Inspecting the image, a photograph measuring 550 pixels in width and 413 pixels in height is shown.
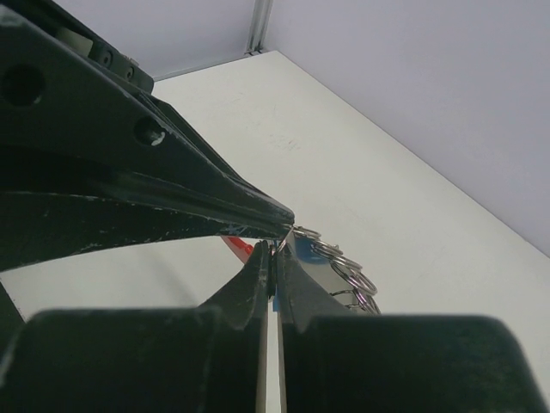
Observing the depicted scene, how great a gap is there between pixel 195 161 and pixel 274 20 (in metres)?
0.825

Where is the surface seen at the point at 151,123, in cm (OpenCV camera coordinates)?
(-3.4, -2.4, 9.2)

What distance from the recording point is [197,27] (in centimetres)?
71.0

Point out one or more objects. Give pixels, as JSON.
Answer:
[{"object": "keys", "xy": [340, 258]}]

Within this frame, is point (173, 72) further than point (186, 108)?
Yes

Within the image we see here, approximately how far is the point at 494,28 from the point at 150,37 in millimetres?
604

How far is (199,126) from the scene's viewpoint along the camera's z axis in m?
0.601

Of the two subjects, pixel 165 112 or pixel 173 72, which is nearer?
pixel 165 112

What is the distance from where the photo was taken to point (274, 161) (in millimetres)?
591

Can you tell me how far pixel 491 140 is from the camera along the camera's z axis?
23.32 inches

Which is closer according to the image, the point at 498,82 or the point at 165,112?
the point at 165,112

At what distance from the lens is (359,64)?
0.703 meters

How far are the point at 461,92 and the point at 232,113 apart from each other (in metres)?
0.420

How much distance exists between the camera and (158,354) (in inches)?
1.23

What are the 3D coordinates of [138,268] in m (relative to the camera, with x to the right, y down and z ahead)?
(-0.170, 0.071, 0.414)

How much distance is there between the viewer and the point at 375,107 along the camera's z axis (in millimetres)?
723

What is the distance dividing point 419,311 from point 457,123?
363 mm

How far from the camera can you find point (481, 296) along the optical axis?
20.40 inches
